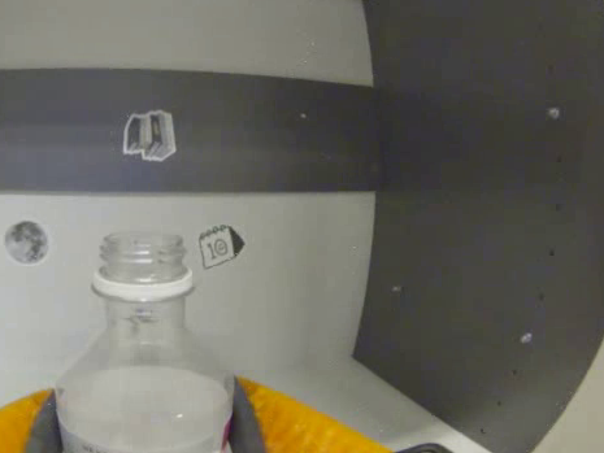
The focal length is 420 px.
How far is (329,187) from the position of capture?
0.43m

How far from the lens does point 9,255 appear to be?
30.6cm

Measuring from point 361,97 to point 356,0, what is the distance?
5.22 inches

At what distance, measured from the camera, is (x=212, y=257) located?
391 millimetres

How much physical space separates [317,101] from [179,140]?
15.0 centimetres

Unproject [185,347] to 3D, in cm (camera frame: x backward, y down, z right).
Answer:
(-13.4, 4.8, -3.7)

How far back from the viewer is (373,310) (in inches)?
18.33

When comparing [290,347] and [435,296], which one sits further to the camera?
[290,347]

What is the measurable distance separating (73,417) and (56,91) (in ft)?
1.04

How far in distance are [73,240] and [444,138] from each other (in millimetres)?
355

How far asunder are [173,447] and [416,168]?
0.35 meters

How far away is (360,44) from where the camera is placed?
0.43 m

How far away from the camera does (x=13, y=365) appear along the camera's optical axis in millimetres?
326

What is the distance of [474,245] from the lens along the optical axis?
0.34 m

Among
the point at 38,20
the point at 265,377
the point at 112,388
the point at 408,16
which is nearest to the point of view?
the point at 112,388

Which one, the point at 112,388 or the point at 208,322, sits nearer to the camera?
the point at 112,388

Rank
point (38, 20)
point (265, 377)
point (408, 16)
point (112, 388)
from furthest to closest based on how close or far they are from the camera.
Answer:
1. point (265, 377)
2. point (408, 16)
3. point (38, 20)
4. point (112, 388)

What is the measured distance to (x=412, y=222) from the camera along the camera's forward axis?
41.3 cm

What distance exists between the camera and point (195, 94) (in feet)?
1.16

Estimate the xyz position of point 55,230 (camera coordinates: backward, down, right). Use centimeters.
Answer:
(-32.1, 0.8, -21.6)

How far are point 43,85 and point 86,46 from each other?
58 millimetres

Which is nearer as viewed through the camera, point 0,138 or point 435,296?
point 0,138

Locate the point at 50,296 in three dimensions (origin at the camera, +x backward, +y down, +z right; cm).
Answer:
(-33.0, 8.2, -22.7)
